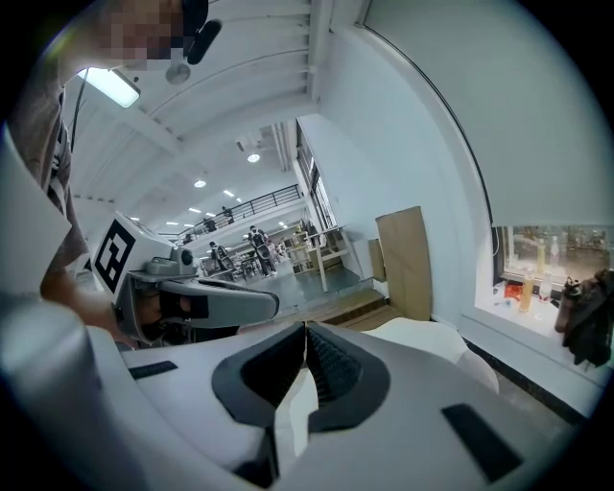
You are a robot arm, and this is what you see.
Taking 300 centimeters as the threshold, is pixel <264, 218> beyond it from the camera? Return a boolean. True
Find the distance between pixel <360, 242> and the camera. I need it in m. 1.75 meters
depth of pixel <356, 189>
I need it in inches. 64 inches
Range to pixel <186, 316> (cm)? 9 centimeters
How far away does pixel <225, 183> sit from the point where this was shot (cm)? 498 centimeters
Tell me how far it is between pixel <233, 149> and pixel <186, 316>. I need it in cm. 649 centimeters
